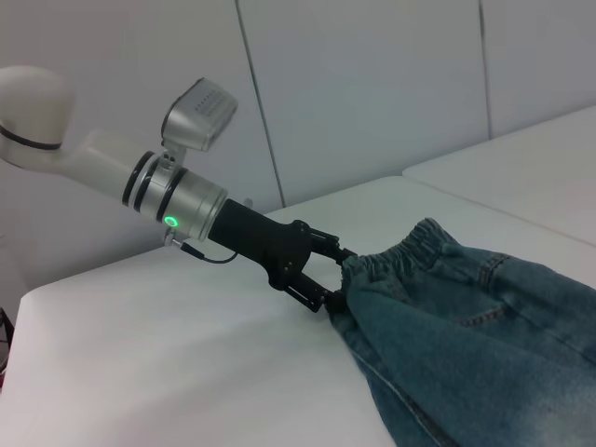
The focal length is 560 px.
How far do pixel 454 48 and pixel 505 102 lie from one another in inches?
5.39

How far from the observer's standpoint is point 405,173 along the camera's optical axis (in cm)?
88.9

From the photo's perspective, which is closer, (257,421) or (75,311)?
(257,421)

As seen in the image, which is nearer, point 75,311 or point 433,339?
point 433,339

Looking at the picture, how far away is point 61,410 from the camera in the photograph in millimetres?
487

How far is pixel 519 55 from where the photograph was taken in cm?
91.2

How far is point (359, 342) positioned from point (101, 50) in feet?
1.642

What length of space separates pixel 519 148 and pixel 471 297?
0.466 meters

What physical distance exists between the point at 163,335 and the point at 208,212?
167 mm

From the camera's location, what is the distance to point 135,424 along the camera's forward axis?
1.469 feet

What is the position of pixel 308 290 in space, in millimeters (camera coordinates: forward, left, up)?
(522, -4, -61)

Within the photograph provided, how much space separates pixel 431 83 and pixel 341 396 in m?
0.596

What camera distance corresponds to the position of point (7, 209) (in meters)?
0.748

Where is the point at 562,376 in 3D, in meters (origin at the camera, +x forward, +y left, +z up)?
(0.386, -0.175, -0.103)

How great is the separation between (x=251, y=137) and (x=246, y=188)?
0.078 metres

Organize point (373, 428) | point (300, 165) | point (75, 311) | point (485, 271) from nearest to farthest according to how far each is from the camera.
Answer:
point (373, 428) → point (485, 271) → point (75, 311) → point (300, 165)

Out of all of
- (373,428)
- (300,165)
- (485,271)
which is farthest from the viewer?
(300,165)

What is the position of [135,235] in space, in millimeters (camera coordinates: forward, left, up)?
(812, 242, -15)

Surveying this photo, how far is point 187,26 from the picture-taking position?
2.424 ft

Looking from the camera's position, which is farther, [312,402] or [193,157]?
[193,157]

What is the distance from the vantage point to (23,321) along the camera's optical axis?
676 mm

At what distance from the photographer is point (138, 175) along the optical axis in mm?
464

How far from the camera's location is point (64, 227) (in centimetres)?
77.8
